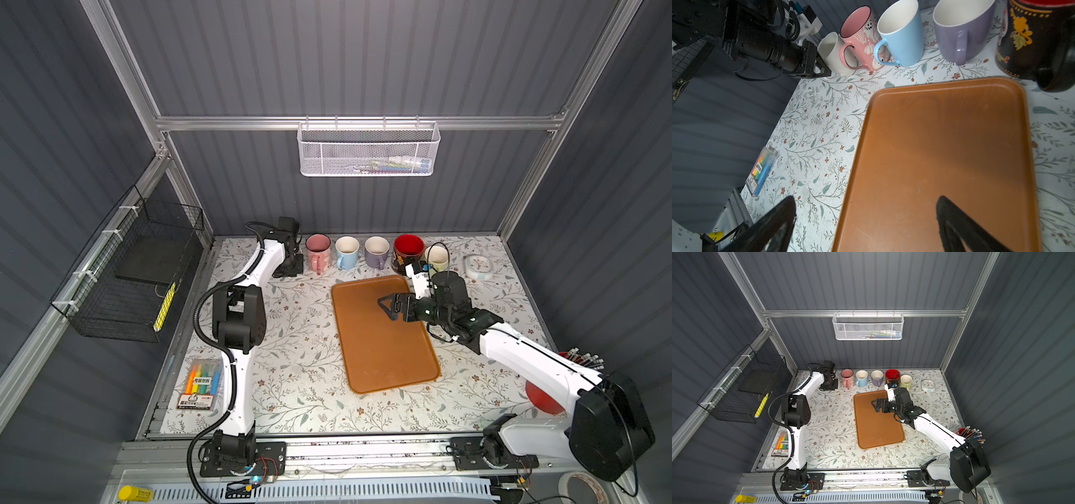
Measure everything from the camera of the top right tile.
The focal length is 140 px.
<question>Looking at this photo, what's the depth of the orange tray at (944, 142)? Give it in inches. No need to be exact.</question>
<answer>approx. 9 in</answer>
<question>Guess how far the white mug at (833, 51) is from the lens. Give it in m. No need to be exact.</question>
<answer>approx. 0.36 m</answer>
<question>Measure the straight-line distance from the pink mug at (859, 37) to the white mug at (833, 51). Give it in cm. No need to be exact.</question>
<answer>approx. 8 cm</answer>
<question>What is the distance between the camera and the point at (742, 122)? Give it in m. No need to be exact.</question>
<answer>approx. 0.57 m</answer>
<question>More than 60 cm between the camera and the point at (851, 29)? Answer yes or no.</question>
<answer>no</answer>
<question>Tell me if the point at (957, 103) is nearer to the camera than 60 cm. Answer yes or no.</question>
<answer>yes</answer>
